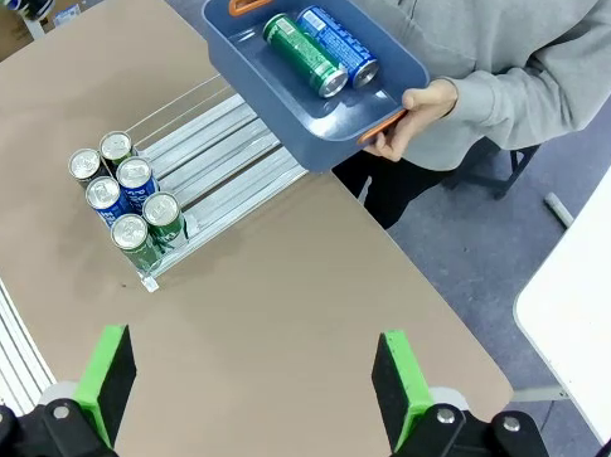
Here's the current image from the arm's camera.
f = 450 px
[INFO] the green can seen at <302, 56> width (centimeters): 4
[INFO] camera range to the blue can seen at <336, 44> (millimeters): 591
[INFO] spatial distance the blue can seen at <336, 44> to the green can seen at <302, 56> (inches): 2
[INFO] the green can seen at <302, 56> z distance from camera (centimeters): 60
